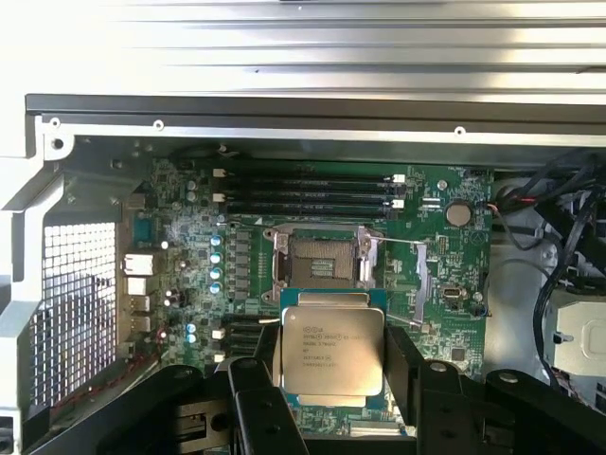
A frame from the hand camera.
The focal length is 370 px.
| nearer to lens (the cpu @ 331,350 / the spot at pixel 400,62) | the cpu @ 331,350 |
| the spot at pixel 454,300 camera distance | 12.6 inches |
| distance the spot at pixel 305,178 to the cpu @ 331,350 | 7.8 inches |
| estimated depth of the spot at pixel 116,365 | 11.7 inches |
